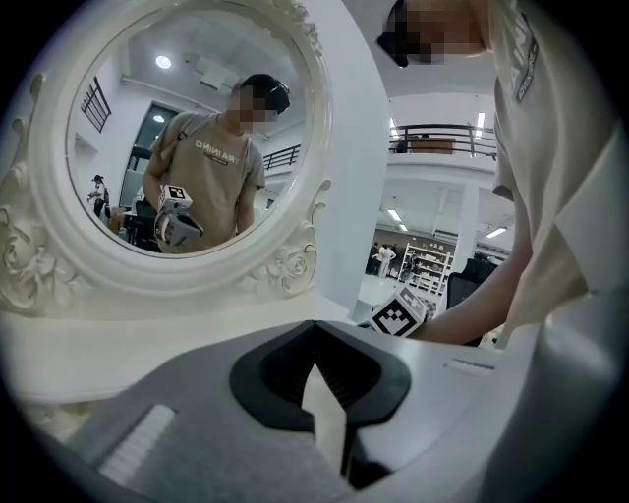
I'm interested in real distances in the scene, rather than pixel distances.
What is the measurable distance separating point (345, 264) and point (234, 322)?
48.6 centimetres

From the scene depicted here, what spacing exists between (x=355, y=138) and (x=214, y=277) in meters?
0.602

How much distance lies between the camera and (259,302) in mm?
309

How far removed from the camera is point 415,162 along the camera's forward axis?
85.13 inches

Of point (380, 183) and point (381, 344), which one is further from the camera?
point (380, 183)

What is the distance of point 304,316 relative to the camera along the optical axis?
1.016 ft

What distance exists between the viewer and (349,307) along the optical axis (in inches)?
32.95

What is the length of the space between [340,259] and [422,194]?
3546mm

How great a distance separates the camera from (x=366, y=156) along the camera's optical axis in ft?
1.837

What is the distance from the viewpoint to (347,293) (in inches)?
29.27

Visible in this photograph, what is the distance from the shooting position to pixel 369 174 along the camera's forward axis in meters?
0.620

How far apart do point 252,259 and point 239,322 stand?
4.68 inches

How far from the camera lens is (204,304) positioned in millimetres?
215

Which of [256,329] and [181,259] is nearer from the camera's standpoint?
[181,259]

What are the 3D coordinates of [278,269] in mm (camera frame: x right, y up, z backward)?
(-79, -47, -325)

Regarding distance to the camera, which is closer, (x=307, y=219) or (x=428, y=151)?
(x=307, y=219)

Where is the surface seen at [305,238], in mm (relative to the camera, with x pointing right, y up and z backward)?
(-22, 27, -364)

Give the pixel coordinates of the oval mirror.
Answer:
(188, 119)
